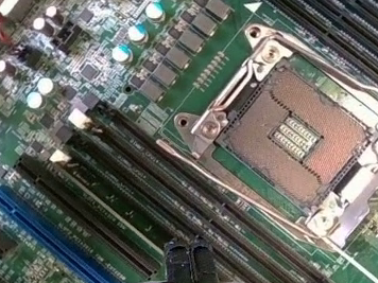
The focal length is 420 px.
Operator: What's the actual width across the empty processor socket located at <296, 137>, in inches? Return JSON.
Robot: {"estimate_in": 2.3}
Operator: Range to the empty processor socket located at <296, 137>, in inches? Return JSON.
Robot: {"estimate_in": 8.0}
